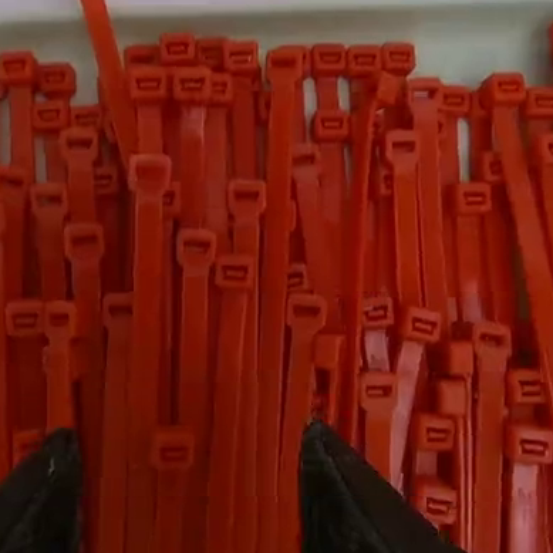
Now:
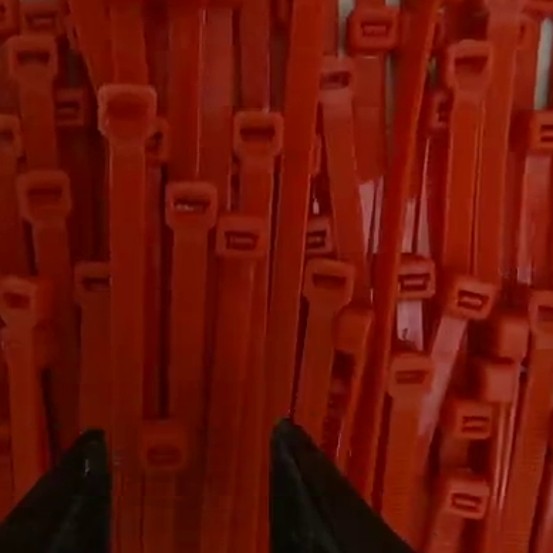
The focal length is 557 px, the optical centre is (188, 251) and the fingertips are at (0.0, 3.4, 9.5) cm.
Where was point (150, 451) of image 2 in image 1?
[161, 450]
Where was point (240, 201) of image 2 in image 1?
[234, 246]
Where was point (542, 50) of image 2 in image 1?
[461, 142]
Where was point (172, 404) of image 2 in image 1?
[181, 411]
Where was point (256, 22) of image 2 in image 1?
[244, 119]
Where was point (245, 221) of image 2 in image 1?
[238, 258]
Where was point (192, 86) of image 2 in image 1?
[197, 161]
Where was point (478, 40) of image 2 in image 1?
[407, 130]
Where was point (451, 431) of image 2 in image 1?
[418, 442]
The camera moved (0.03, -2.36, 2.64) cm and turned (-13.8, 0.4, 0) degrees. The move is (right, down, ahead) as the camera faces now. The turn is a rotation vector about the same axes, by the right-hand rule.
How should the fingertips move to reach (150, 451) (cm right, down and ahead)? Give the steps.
Match in image 1: (161, 450)
Lens distortion: small
Without the rotation = (161, 450) rotated by (13.8, -0.4, 0) degrees = (159, 308)
Parallax in y = 308 − 451 = -143 px
Pixels from centre = 308 − 251 = 57 px
Depth = (focal length × move down − pixels from centre × move ahead) / parallax = (557 × (-2.36) − 57 × 2.64) / (-143) = (-1314.52 − 150.48) / (-143) = -1465 / (-143) = 10.2 cm
Right of the camera = (x − centre x) × depth / focal length = (150 − 188) × 10.2 / 557 = -0.7 cm
Down from the camera = (y − centre y) × depth / focal length = (451 − 251) × 10.2 / 557 = 3.7 cm
From the fingertips = (right, down, depth) − fingertips = (-0.7, 3.7, 10.2) − (0.0, 3.4, 9.5) = (-0.7, 0.3, 0.7) cm
Would closing now pinch that exact spot? maybe
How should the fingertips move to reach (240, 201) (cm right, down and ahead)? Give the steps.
Match in image 1: (234, 246)
Lens distortion: small
Without the rotation = (234, 246) rotated by (13.8, -0.4, 0) degrees = (231, 109)
Parallax in y = 109 − 201 = -92 px
Pixels from centre = 109 − 251 = -142 px
Depth = (focal length × move down − pixels from centre × move ahead) / parallax = (557 × (-2.36) − (-142) × 2.64) / (-92) = (-1314.52 − (-374.88)) / (-92) = -939.64 / (-92) = 10.2 cm
Right of the camera = (x − centre x) × depth / focal length = (240 − 188) × 10.2 / 557 = 1.0 cm
Down from the camera = (y − centre y) × depth / focal length = (201 − 251) × 10.2 / 557 = -0.9 cm
From the fingertips = (right, down, depth) − fingertips = (1.0, -0.9, 10.2) − (0.0, 3.4, 9.5) = (1.0, -4.3, 0.7) cm
Would closing now pinch that exact spot? no
